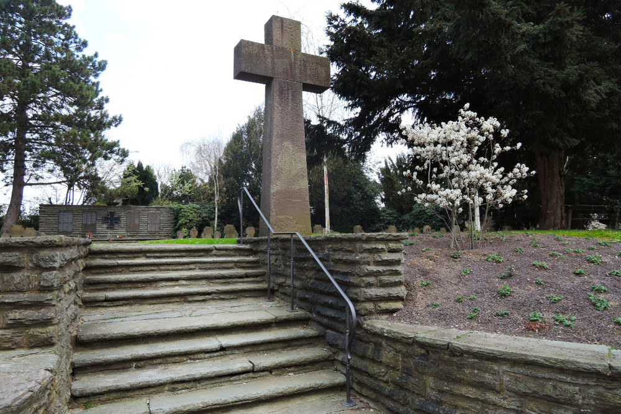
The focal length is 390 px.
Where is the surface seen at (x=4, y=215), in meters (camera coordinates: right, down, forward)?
(-16.89, 0.44, 21.33)

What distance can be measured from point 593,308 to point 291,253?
274 centimetres

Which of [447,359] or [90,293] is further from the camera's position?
[90,293]

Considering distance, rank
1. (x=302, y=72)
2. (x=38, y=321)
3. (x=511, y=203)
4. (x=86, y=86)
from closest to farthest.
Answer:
1. (x=38, y=321)
2. (x=302, y=72)
3. (x=511, y=203)
4. (x=86, y=86)

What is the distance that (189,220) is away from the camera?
68.6 ft

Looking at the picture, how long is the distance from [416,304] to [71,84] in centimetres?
1877

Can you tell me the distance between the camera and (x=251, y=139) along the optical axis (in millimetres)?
24938

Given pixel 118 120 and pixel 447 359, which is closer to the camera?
pixel 447 359

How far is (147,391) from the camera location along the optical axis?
9.66ft

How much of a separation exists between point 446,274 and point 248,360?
2207mm

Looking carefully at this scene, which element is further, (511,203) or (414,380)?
(511,203)

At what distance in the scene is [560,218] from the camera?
8922mm

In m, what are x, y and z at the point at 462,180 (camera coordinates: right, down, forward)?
(2.11, -0.37, 5.37)

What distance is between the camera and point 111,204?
65.5 ft

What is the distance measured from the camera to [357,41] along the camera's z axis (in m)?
9.27

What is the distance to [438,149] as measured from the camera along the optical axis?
549 centimetres

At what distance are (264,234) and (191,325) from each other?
7.92 ft

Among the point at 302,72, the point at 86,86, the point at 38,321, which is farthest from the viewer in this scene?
the point at 86,86

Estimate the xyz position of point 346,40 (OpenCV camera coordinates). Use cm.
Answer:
(87, -404, 939)

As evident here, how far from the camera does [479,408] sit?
8.14ft

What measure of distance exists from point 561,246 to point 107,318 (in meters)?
5.15

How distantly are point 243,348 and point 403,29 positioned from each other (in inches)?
339

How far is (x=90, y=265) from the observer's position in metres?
4.42
